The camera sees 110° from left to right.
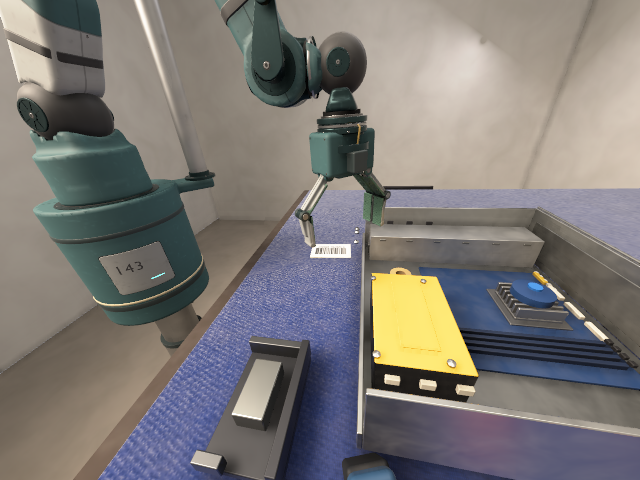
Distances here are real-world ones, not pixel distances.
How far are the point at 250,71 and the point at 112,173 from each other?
396 millimetres

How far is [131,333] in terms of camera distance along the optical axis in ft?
5.004

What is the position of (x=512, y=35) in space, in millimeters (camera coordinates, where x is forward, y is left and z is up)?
(1841, -1567, 1665)

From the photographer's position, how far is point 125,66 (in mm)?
1947

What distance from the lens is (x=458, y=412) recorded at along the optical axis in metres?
0.233

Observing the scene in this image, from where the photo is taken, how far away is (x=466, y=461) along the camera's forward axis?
0.279m

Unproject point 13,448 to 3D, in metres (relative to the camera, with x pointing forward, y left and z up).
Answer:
(1.002, 1.357, -0.923)

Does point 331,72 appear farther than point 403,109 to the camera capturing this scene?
No

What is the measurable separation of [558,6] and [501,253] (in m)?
2.495

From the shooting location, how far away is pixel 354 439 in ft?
1.103

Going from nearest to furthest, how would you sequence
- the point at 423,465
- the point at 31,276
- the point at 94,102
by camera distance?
1. the point at 423,465
2. the point at 94,102
3. the point at 31,276

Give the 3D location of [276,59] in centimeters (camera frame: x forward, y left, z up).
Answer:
(32.1, 6.2, 25.6)

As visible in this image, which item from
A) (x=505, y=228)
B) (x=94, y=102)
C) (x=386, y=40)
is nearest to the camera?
(x=94, y=102)

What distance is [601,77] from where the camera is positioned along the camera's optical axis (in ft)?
5.256

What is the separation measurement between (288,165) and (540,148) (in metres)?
2.514

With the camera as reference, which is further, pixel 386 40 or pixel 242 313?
pixel 386 40

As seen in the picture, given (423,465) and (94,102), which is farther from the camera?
(94,102)

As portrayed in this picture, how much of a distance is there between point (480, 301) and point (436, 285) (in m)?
0.151

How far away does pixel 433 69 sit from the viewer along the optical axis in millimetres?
2029

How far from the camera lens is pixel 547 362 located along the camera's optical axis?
0.395 metres

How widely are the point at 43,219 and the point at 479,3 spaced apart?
291.1 cm

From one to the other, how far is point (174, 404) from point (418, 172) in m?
2.663

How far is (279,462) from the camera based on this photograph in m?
0.278
